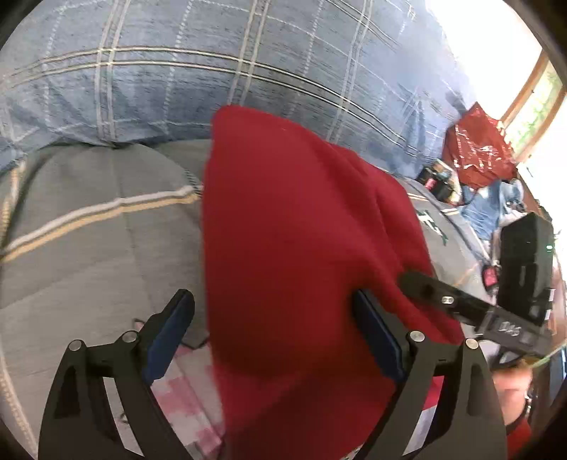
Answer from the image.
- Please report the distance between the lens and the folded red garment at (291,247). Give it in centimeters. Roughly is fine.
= 11
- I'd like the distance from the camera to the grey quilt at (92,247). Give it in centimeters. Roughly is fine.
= 11
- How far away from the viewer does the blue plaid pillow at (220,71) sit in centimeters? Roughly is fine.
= 18
